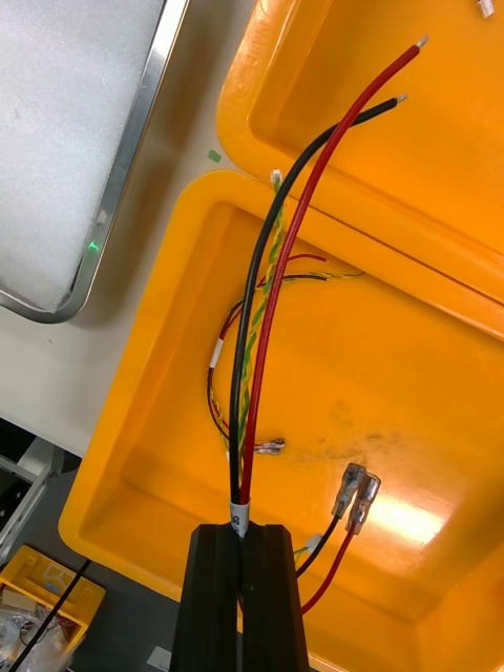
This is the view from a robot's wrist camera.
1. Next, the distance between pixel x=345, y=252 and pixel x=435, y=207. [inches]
around 3.3 inches
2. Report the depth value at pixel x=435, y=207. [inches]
around 9.6 inches
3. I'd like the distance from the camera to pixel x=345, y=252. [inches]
around 7.9 inches
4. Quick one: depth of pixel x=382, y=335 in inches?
around 11.0 inches
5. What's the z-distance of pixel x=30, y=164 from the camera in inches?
around 10.5 inches
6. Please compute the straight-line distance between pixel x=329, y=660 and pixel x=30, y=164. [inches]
around 16.7 inches
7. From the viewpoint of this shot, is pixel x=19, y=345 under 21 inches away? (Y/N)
Y
